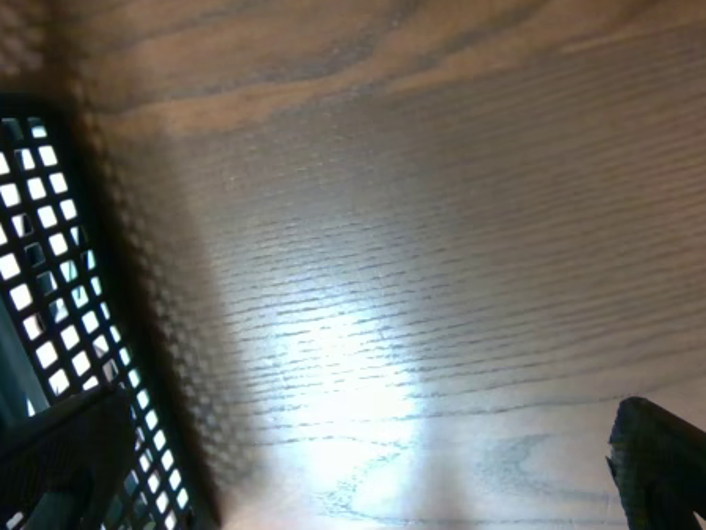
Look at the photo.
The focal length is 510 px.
| jaw tips to the black basket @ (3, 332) forward along the approach axis (centimeters) | 7.5 |
| the black basket lateral side vs the fingertips | left |
